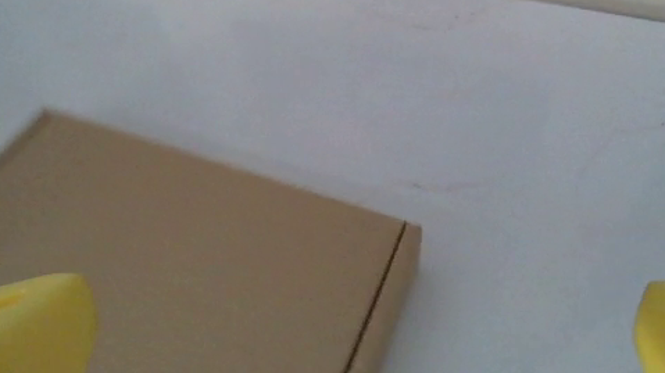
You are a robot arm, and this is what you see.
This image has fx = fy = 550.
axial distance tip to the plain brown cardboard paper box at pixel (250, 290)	142 mm
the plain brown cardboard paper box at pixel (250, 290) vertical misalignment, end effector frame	140 mm down
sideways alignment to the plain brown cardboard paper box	58 mm left
